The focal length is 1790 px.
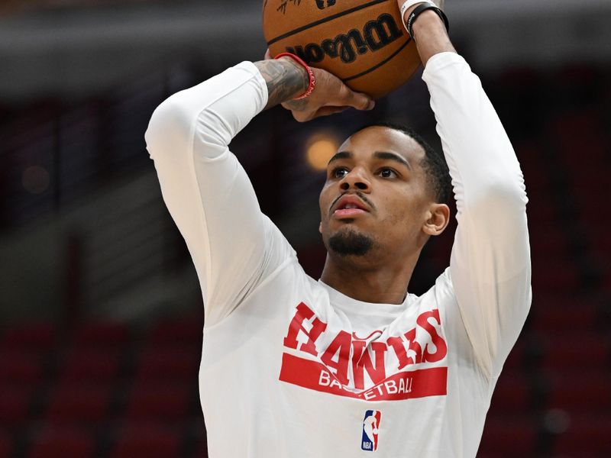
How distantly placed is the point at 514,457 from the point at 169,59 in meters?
9.66

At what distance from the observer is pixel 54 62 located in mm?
21531

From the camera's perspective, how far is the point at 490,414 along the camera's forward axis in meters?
12.6

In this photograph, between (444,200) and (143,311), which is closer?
(444,200)

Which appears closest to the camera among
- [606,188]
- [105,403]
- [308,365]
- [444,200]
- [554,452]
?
[308,365]

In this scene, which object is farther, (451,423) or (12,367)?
(12,367)

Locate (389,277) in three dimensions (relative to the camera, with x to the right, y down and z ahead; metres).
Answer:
(0.23, 0.13, 4.97)

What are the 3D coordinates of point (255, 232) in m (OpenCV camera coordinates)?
(-0.12, 0.01, 4.34)

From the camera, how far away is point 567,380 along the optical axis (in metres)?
12.8

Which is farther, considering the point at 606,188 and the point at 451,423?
the point at 606,188

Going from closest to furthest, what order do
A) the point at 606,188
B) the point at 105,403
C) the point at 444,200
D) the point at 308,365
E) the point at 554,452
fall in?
the point at 308,365, the point at 444,200, the point at 554,452, the point at 105,403, the point at 606,188

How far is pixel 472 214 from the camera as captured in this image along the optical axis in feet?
13.9

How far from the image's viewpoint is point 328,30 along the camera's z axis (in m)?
4.76

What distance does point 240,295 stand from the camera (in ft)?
14.6

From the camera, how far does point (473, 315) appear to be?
450cm

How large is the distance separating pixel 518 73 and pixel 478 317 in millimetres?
15171

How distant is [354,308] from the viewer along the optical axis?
4777mm

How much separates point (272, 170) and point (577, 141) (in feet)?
10.5

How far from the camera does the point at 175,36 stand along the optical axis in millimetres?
19437

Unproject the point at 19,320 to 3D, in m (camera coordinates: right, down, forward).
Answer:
(-2.86, 0.92, 17.97)

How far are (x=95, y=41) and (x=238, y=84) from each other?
15457mm

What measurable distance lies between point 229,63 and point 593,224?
19.3 ft

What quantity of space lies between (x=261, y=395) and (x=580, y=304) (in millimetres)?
10208
